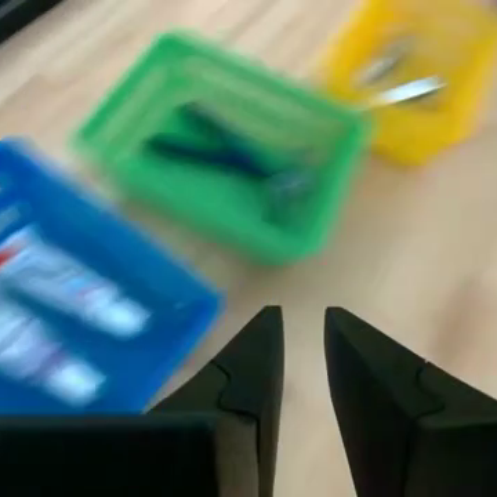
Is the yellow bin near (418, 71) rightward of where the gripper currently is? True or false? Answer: true
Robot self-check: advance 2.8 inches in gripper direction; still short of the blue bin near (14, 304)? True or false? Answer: true
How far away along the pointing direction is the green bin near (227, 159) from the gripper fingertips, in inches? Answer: 8.7 inches in the pointing direction.
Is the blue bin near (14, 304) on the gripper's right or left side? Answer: I'd say left.
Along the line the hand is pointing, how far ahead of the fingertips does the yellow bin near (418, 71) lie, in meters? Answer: 0.337 meters more.
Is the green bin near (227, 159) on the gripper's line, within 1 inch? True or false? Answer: false
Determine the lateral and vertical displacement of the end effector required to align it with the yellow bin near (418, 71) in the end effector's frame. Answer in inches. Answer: It's 5.0 inches right and 2.9 inches up in the gripper's frame.
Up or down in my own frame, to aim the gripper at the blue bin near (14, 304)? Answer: In the gripper frame, pointing straight at the blue bin near (14, 304) requires the gripper to move down.
